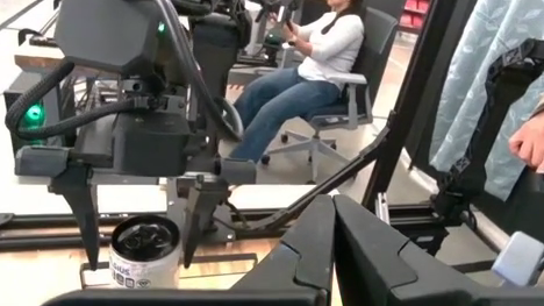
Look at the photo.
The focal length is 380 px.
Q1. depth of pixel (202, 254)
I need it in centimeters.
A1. 71.3 cm, roughly.

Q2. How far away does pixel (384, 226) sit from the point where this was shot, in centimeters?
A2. Maybe 8.2 cm.

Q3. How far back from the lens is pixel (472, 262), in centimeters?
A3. I'd estimate 202.7 cm.

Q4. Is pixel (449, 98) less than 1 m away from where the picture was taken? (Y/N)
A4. N.

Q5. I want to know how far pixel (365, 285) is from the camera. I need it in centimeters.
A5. Close to 7.2 cm.

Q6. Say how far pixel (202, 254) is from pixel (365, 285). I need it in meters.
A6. About 0.677 m, straight-line.

